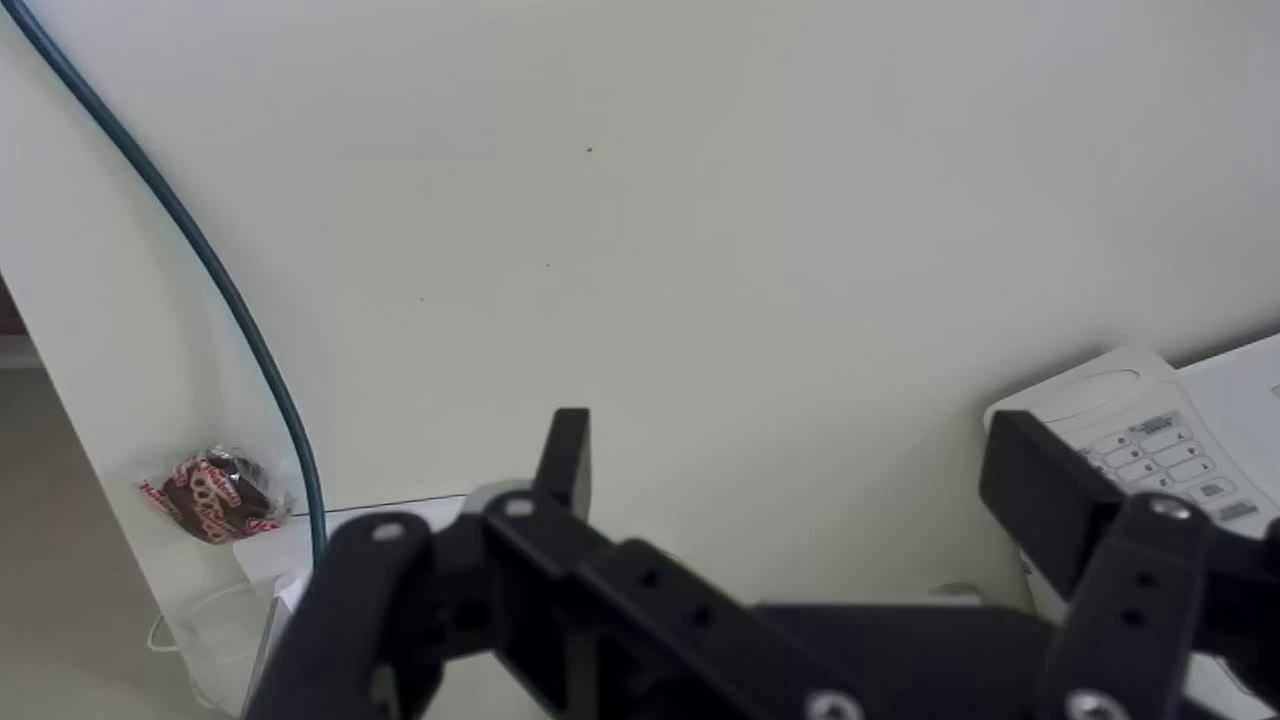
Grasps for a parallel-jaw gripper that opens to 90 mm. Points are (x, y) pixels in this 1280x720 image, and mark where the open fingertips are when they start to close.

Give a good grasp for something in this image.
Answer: [[193, 442], [289, 530]]

